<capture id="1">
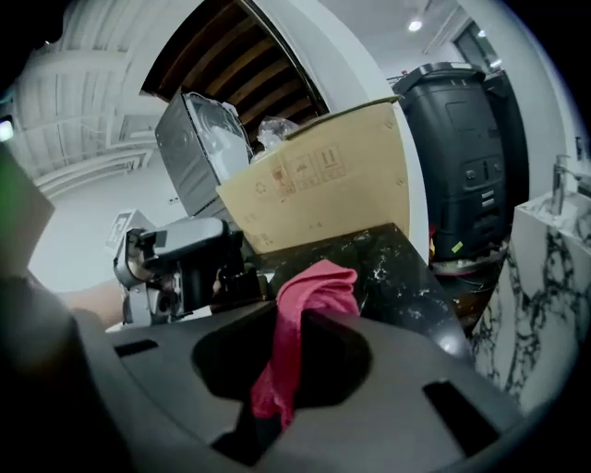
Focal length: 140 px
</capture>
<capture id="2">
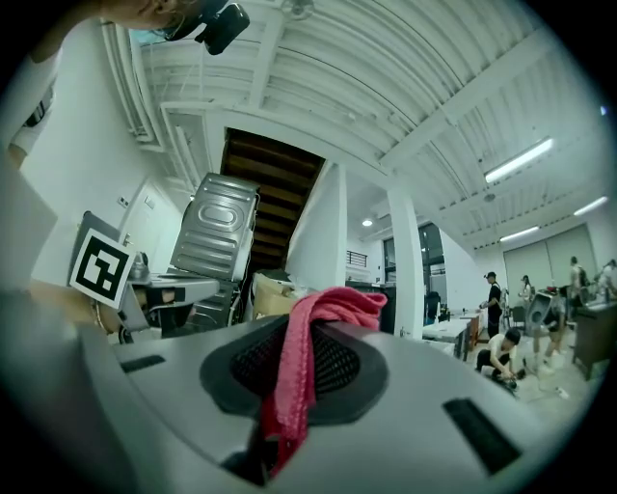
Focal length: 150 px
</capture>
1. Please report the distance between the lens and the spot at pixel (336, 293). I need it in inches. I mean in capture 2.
Roughly 4.2 inches from the viewpoint.
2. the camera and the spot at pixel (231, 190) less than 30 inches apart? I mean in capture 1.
yes
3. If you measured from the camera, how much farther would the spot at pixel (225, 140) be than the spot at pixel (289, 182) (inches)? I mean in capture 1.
Depth difference is 17.6 inches.
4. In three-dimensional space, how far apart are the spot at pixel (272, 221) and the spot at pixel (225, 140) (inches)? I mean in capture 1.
I get 30.5 inches.
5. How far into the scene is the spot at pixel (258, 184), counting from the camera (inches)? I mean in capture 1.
Depth: 13.6 inches.
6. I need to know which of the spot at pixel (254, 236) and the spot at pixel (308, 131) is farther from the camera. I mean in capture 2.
Looks like the spot at pixel (254, 236).
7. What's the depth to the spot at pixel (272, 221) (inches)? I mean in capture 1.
About 15.8 inches.
